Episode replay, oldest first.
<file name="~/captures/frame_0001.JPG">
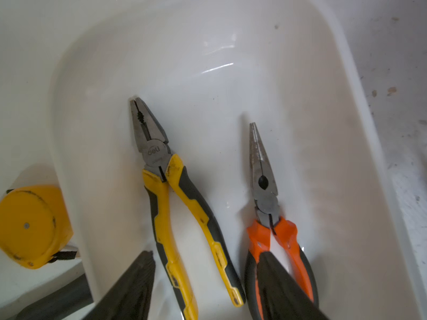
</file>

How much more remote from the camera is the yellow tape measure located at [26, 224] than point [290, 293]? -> about 7.3 centimetres
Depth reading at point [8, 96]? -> about 16.0 centimetres
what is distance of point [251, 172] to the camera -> about 14.6 centimetres
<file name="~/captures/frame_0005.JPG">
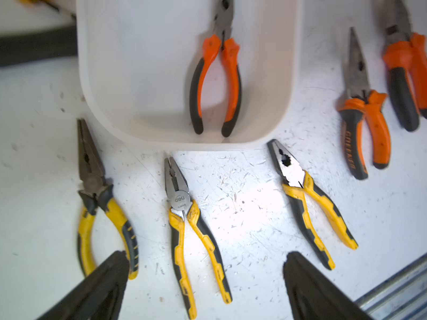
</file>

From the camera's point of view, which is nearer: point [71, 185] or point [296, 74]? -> point [296, 74]
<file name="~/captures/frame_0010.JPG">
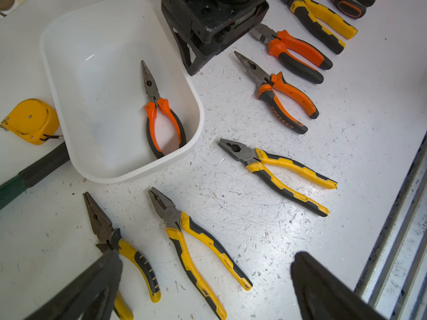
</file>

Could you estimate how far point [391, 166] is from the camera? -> about 28.8 centimetres
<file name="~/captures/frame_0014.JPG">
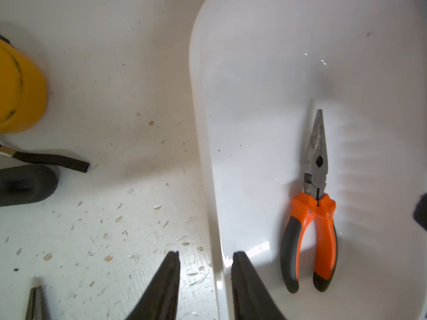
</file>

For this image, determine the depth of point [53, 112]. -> about 13.3 centimetres
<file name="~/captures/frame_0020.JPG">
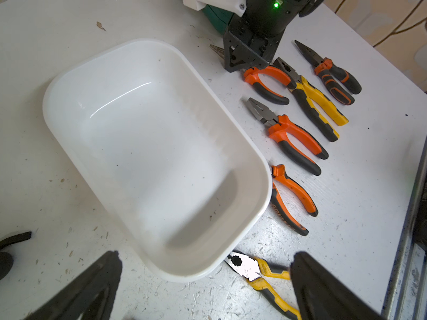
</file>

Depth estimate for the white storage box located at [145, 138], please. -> about 24.8 centimetres
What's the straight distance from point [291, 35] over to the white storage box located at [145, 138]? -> about 36.4 centimetres
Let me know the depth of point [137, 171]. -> about 23.5 centimetres
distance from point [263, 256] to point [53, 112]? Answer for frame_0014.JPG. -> about 21.8 centimetres
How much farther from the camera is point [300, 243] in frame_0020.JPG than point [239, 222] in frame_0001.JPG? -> 11.4 centimetres
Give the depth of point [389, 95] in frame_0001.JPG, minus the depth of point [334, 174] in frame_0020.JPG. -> -16.1 centimetres
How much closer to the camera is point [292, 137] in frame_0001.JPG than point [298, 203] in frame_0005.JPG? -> 6.2 centimetres
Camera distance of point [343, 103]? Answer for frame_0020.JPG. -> about 36.1 centimetres
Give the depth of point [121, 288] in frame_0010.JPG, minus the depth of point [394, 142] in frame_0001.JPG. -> 6.9 centimetres
